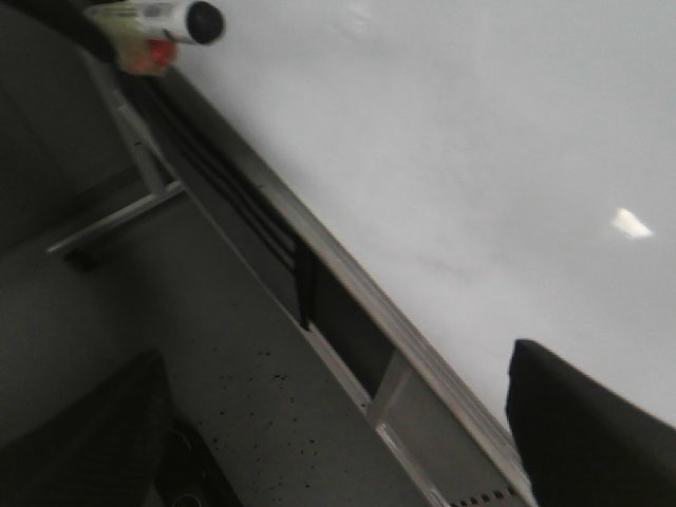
| more distant: pixel (x=289, y=58) or pixel (x=486, y=98) | pixel (x=289, y=58) |
| more distant: pixel (x=88, y=246) or pixel (x=440, y=111) | pixel (x=88, y=246) |
| more distant: pixel (x=401, y=59) or pixel (x=130, y=36) | pixel (x=401, y=59) |
| camera depth of pixel (x=513, y=217) | 28.7 centimeters |
| point-to-point distance pixel (x=130, y=36)–pixel (x=440, y=111) | 17.0 centimeters |
| pixel (x=88, y=246) → pixel (x=486, y=98) length | 122.0 centimeters |
| true distance pixel (x=289, y=58) to pixel (x=513, y=217) | 19.3 centimeters |
